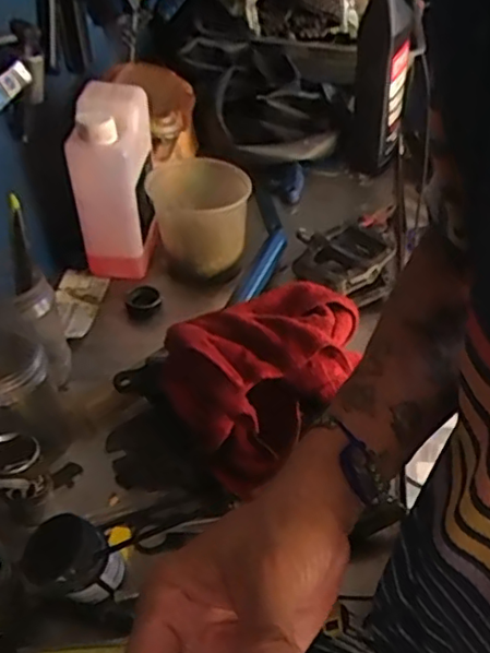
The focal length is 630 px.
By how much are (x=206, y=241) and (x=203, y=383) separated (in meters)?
0.275

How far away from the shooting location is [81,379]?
2.258ft

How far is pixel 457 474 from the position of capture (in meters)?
0.322

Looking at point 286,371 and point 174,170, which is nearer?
point 286,371

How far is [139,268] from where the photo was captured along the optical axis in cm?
83.5

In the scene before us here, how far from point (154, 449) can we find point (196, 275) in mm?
283

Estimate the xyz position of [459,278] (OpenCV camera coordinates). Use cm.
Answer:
(13.3, -2.8, 38.9)

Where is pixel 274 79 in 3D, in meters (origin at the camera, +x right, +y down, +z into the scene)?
(0.060, -0.397, 1.186)

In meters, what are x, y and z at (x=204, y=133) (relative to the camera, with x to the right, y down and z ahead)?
(-0.052, -0.276, 1.067)

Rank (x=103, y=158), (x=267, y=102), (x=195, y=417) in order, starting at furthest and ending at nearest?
1. (x=267, y=102)
2. (x=103, y=158)
3. (x=195, y=417)

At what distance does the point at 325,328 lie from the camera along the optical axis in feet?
1.962

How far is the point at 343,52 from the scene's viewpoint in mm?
1203

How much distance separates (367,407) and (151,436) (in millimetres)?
325

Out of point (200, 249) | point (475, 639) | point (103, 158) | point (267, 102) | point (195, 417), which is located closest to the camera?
point (475, 639)

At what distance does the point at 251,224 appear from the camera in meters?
0.827

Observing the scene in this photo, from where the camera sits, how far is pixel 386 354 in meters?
0.375

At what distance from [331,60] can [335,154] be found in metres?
0.244

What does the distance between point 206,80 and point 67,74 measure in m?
0.296

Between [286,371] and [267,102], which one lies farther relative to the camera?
[267,102]

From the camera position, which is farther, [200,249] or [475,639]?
[200,249]

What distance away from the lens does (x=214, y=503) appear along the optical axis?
0.552 m

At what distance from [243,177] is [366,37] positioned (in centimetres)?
29.4

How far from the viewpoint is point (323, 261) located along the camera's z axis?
0.820 m
